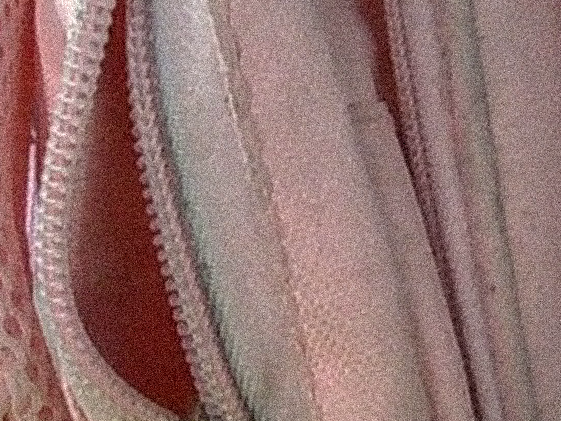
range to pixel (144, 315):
0.09 m.
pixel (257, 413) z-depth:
0.08 m.
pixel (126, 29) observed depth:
0.09 m.
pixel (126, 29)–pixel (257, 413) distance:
0.04 m.
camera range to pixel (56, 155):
0.09 m.
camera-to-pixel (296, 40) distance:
0.08 m.
